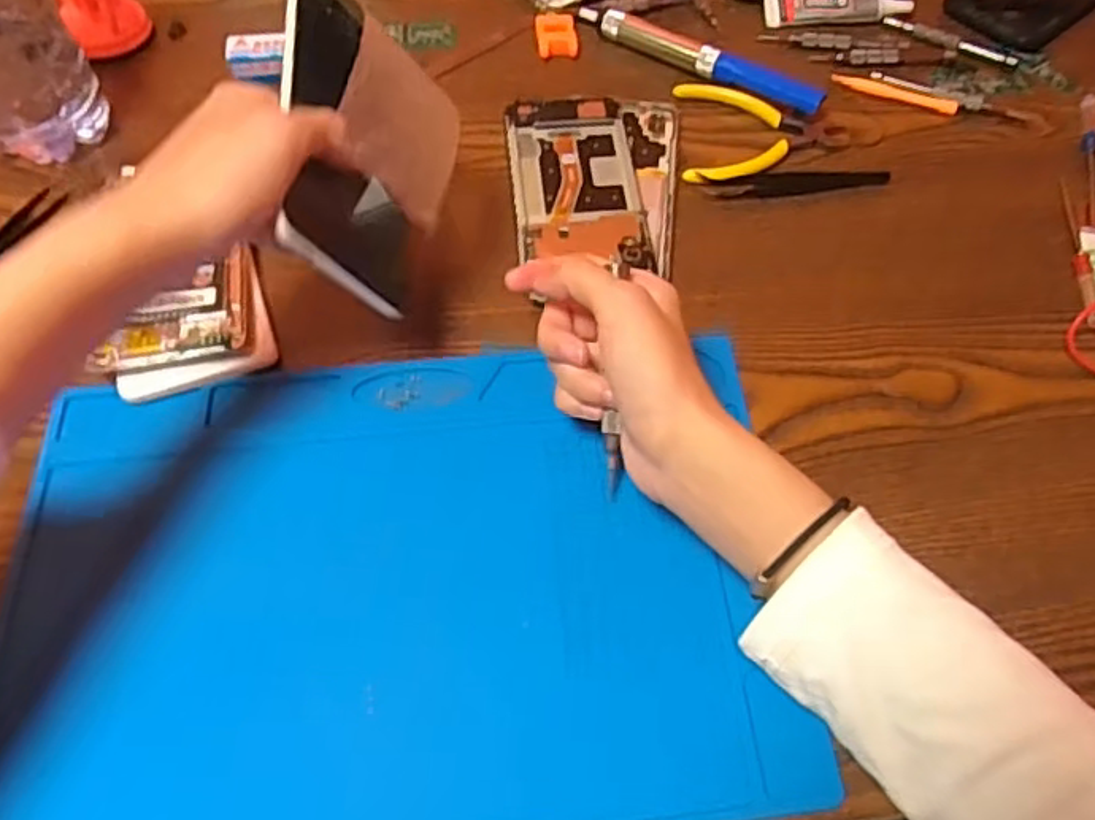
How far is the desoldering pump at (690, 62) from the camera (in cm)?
57.8
